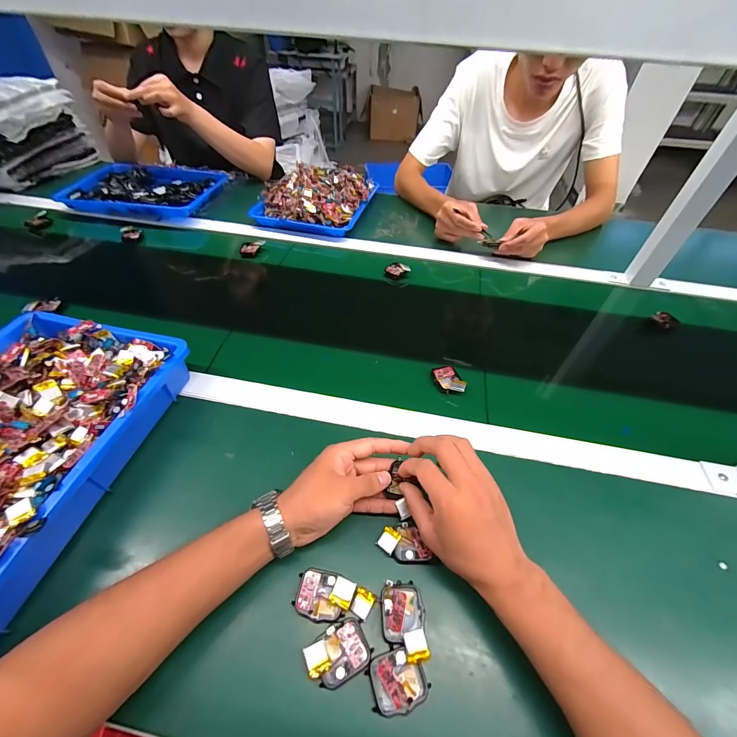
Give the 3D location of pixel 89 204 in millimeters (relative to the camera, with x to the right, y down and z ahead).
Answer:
(-638, -373, 775)

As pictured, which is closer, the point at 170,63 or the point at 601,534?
the point at 601,534

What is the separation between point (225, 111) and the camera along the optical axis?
3.013ft

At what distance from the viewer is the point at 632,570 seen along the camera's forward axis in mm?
351

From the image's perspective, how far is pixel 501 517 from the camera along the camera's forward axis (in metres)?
0.29

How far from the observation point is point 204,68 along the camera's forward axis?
0.87 meters

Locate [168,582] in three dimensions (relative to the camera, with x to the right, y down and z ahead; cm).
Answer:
(-15.8, 16.9, 26.9)

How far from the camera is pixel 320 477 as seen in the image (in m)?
0.32

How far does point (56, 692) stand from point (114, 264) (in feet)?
5.46

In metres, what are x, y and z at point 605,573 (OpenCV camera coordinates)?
(0.251, 0.217, 0.360)

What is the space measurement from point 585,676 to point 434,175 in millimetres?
1497

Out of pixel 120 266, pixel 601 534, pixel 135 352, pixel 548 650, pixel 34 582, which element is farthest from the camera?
pixel 120 266

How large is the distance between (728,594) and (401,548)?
1.053 feet

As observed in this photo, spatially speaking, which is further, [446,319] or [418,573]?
[446,319]

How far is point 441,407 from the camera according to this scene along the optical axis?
0.50 metres

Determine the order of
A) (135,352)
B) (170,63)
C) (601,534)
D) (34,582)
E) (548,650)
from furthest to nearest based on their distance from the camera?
(170,63)
(135,352)
(601,534)
(34,582)
(548,650)

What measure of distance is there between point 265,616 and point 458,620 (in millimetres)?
176

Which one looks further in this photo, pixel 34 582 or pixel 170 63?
pixel 170 63

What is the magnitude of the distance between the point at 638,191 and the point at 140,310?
9.709 feet

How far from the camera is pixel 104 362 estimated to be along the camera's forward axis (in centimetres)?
41.5

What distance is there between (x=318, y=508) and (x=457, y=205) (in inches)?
26.05

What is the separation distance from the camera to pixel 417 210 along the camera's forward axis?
2.858 ft

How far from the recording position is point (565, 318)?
3.606ft
